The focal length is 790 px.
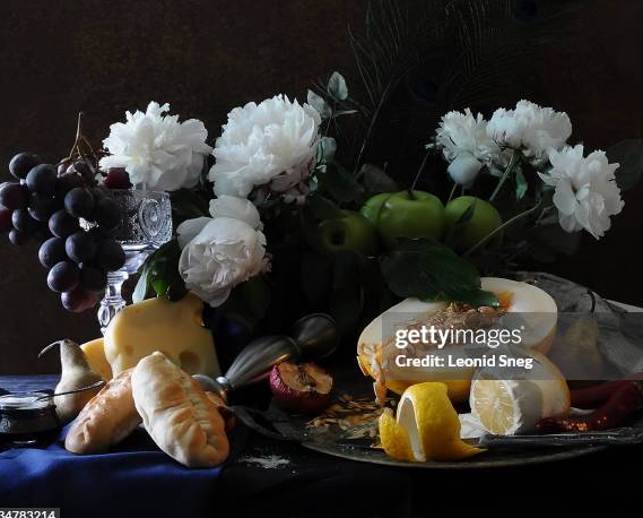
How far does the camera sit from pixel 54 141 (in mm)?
1345

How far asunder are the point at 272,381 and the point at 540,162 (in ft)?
1.43

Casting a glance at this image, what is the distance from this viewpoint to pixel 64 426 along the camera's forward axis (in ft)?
2.25

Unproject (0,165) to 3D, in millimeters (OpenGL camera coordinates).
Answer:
(-547, 159, -1349)

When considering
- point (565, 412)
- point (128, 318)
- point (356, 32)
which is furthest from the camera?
point (356, 32)

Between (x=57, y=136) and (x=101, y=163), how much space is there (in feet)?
1.63

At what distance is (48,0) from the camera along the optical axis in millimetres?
1326

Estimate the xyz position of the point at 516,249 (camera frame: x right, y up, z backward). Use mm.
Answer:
(238, 12, -968)

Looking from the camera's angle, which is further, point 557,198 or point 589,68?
point 589,68

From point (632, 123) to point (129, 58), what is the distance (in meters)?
0.86

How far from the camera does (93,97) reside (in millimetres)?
1340

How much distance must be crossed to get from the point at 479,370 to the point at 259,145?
342 mm

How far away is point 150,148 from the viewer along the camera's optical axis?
0.88 metres

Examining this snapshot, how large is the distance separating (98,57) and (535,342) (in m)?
0.93

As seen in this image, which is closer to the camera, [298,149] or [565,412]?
[565,412]

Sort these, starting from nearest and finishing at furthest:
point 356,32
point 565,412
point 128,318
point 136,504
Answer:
point 136,504, point 565,412, point 128,318, point 356,32

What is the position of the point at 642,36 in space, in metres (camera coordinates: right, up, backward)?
(0.54, 0.37, -1.33)

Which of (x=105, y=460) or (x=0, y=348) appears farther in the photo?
(x=0, y=348)

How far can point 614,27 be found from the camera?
52.4 inches

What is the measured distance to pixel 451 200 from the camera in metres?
1.04

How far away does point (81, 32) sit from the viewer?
1.33 m

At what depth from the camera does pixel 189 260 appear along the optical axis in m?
0.81

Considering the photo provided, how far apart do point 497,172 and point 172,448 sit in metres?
0.60
